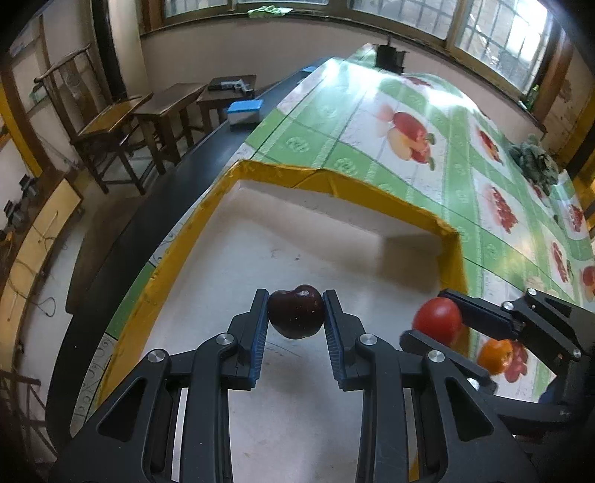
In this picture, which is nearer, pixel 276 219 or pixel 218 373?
pixel 218 373

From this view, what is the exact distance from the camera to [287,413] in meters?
0.12

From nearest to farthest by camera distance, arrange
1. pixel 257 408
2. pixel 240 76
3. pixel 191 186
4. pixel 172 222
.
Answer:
pixel 257 408 → pixel 172 222 → pixel 191 186 → pixel 240 76

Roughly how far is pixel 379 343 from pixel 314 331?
0.141ft

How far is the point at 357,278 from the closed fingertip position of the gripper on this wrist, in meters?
0.06

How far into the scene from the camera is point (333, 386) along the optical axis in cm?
12.6

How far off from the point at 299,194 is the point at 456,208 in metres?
0.19

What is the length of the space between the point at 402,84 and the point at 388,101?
7.7 centimetres

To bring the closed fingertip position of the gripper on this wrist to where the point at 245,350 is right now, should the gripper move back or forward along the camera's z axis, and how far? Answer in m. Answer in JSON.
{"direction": "back", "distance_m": 0.056}

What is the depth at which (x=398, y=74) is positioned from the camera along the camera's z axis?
0.32 m

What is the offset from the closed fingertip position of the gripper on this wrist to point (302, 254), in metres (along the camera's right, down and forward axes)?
(0.006, -0.026, 0.038)

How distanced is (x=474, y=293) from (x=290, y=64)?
1369 millimetres

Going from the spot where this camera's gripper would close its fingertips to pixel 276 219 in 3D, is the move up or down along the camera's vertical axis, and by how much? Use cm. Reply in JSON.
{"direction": "up", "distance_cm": 5.3}

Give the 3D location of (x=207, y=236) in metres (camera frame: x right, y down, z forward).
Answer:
(-0.063, -0.004, 0.158)

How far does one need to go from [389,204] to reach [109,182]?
5.473ft

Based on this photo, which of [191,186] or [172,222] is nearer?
[172,222]

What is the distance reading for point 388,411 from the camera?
46mm

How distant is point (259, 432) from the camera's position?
106 millimetres

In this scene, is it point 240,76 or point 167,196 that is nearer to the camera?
point 167,196

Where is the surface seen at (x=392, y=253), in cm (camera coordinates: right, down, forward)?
(8.0, 0.9, 17.7)

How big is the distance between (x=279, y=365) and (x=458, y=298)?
0.12 meters

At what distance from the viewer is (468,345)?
0.339ft

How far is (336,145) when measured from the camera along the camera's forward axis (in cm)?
21.9

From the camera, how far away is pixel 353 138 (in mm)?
225

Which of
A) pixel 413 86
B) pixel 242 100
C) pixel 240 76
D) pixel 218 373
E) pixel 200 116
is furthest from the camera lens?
pixel 200 116

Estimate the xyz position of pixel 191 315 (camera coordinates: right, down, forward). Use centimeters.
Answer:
(-6.9, 4.9, 13.8)

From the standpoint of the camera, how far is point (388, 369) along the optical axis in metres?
0.06
